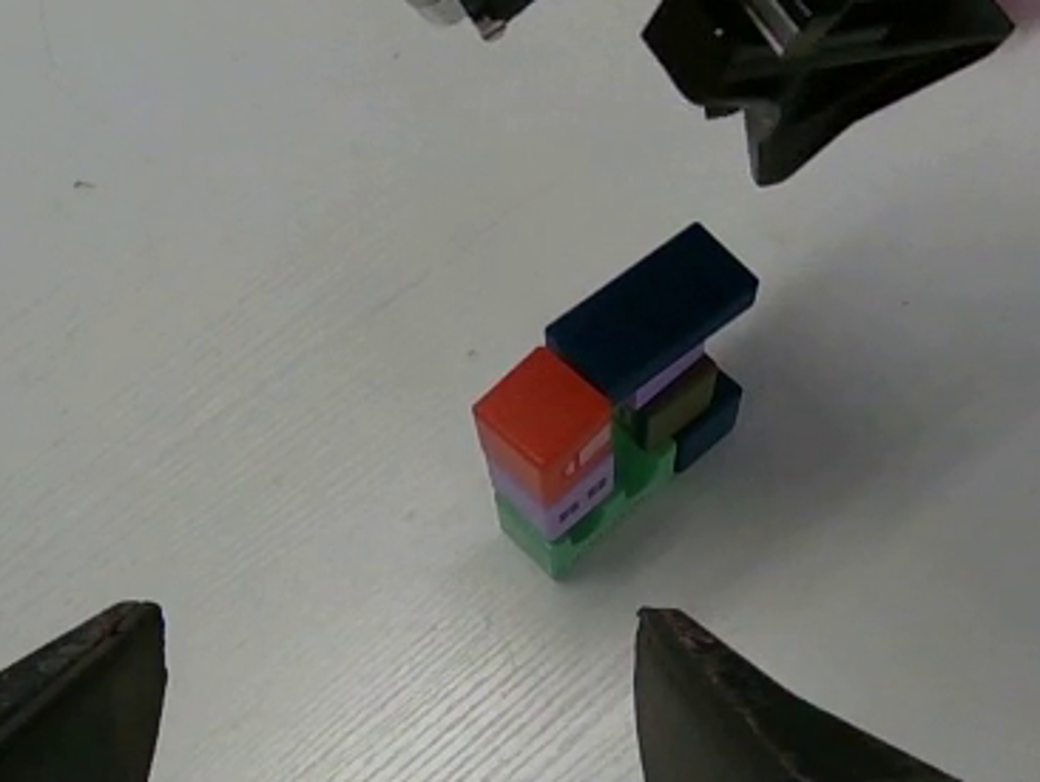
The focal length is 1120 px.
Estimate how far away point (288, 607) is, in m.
0.407
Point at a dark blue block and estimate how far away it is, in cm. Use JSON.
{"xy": [691, 288], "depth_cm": 33.2}
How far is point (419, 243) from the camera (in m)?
0.460
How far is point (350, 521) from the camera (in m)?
0.417
